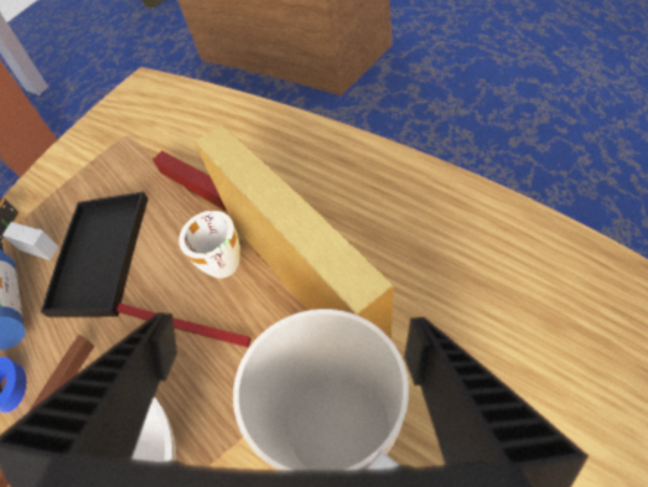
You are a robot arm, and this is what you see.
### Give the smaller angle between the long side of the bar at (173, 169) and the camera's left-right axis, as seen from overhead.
Roughly 37°

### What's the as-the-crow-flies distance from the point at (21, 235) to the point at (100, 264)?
Roughly 0.124 m

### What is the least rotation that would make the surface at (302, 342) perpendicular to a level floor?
Roughly 1°

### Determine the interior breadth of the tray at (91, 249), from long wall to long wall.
Roughly 0.093 m

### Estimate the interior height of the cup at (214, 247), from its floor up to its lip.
Roughly 0.047 m

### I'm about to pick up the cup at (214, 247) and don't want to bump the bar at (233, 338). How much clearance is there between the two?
Roughly 0.049 m

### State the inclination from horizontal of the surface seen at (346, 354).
Roughly 88°

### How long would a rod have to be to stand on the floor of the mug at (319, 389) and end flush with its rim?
Roughly 0.118 m

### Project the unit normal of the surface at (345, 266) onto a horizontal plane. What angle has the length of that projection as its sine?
Roughly 0°

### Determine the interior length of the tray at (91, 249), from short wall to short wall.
Roughly 0.147 m

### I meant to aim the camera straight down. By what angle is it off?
Roughly 35°

